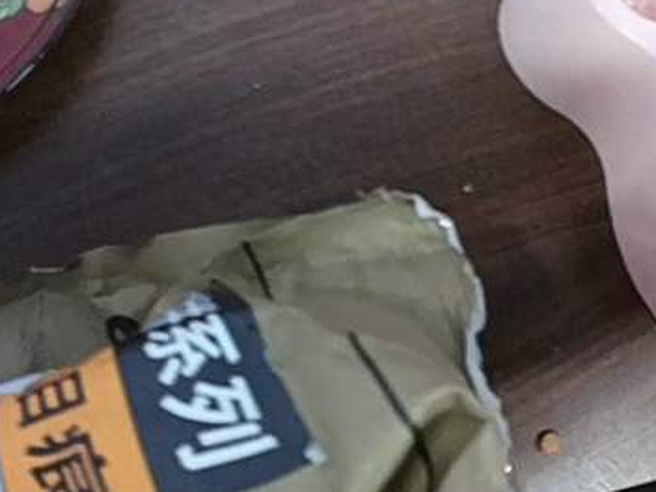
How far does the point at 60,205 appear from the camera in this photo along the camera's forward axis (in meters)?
0.224

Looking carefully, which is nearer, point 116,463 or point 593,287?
point 116,463

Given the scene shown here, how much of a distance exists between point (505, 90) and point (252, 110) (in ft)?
0.333

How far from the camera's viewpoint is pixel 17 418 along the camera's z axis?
0.077 metres

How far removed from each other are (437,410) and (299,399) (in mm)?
17

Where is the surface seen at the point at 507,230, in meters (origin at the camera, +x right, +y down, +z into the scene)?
(0.069, -0.007, 0.234)

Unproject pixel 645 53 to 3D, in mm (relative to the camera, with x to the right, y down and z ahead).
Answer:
(110, -72, 197)

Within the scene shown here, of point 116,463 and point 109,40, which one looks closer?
point 116,463

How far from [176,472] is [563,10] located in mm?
209

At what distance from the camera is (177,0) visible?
0.791 ft

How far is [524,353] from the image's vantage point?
227 millimetres

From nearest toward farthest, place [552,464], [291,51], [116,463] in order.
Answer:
[116,463], [552,464], [291,51]

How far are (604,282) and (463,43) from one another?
0.113 metres

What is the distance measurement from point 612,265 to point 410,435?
19.6cm

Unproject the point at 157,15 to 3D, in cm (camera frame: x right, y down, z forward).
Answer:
(-7.0, -9.4, 23.9)

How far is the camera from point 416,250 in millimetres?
120

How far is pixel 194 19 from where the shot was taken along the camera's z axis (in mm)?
240

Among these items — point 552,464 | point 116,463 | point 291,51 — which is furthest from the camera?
point 291,51

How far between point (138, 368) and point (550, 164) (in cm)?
20.3

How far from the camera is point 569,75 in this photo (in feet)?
0.739

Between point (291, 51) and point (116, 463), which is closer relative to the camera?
point (116, 463)

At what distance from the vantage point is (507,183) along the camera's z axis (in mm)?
237

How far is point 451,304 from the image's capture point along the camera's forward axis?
0.363 feet
